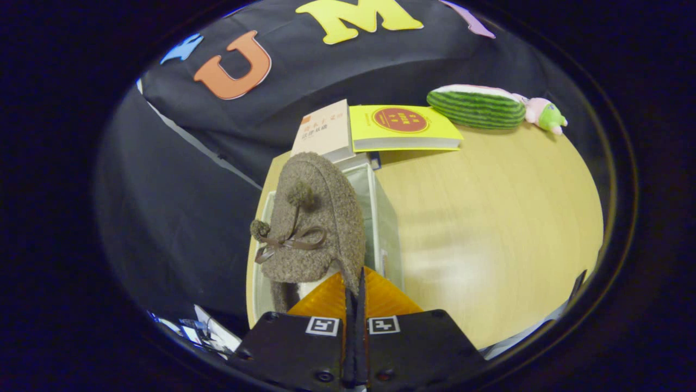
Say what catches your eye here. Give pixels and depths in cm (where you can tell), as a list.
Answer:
- beige book (324, 130): 41.2 cm
- yellow book (402, 128): 34.4 cm
- wooden table (489, 218): 23.7 cm
- small pink-green toy (545, 115)
- brown woolly shoe (318, 218): 12.8 cm
- clear storage box (387, 229)

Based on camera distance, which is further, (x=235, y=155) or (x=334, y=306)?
(x=235, y=155)

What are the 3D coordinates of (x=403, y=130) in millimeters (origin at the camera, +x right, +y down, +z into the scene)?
(108, -167, 338)

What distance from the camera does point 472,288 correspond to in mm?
180

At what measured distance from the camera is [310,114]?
52.5 centimetres

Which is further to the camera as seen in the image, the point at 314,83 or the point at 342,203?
the point at 314,83

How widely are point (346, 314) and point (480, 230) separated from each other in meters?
0.271

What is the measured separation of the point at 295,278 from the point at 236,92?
0.766 metres

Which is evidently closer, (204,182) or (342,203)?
(342,203)

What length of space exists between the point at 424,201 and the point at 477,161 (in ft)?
0.595

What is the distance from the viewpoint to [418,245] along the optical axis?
0.834 feet

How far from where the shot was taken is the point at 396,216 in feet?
0.941

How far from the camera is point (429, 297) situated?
0.197 metres

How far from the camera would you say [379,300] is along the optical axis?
87 mm

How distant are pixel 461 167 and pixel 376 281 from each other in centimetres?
33.5

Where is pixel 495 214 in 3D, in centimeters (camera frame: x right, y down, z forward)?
(25.8, 3.3, 23.6)

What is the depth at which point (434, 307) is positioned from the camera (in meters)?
0.184

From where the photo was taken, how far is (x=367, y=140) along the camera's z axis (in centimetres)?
33.4
